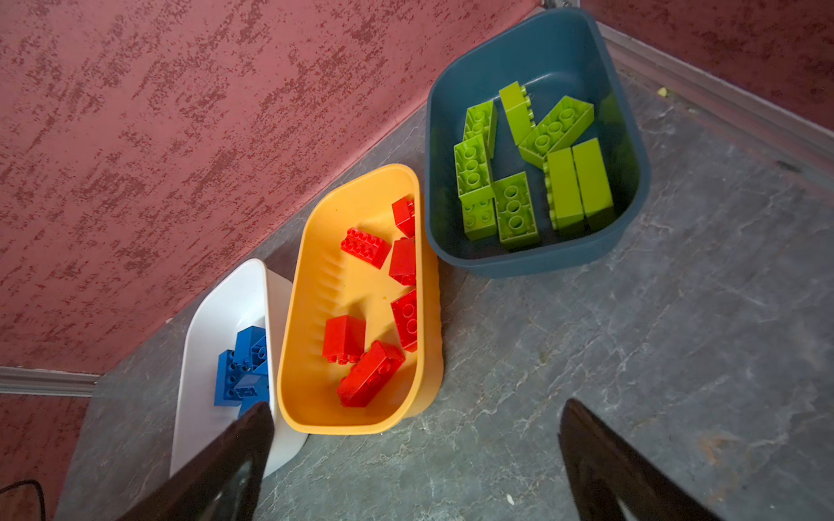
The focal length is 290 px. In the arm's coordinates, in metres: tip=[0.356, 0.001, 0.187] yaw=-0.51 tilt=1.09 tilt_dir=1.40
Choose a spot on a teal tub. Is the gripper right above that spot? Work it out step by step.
Teal tub: at (541, 49)
Going straight down, the gripper lands at: (531, 426)
Error right in the picture ≈ 0.087 m
Error up in the picture ≈ 0.328 m
Picture right, in the arm's axes = (cos(yaw), sin(yaw)) = (cos(-0.51), sin(-0.51)) = (0.873, -0.488)
Picture up, in the arm's axes = (-sin(yaw), cos(yaw)) = (0.488, 0.873)
Move = error right * picture right + error up * picture up = 0.087 * (0.873, -0.488) + 0.328 * (0.488, 0.873) = (0.236, 0.244) m
Target = tip + move = (0.356, 0.001) + (0.236, 0.244) = (0.592, 0.245) m
Distance to move = sqrt(0.236^2 + 0.244^2) = 0.339 m
Lined up (within 0.02 m)? 0.339 >= 0.02, so no
